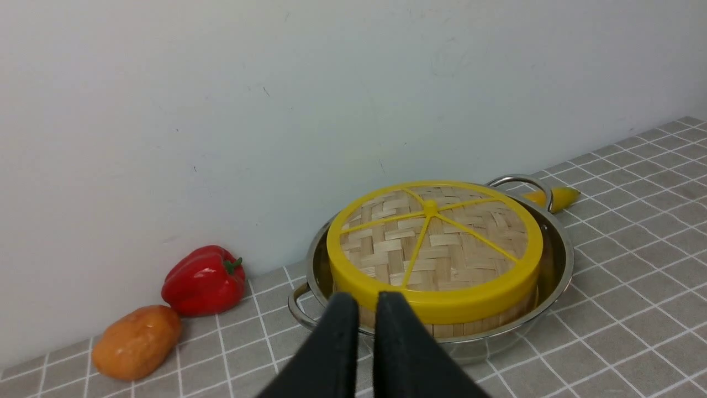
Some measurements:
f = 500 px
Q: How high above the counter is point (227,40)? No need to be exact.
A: Relative to the counter, the height of point (227,40) is 29cm.
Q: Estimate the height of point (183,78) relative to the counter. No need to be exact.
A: Measured up from the counter, point (183,78) is at 26cm.
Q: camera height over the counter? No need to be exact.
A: The camera is 39cm above the counter.
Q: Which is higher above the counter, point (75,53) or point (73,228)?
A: The one that's higher is point (75,53).
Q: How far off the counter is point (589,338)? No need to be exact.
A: Point (589,338) is 0cm above the counter.
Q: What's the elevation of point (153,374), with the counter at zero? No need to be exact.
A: Measured up from the counter, point (153,374) is at 0cm.
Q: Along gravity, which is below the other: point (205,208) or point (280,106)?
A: The one that's lower is point (205,208).
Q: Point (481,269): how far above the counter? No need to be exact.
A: Measured up from the counter, point (481,269) is at 9cm.
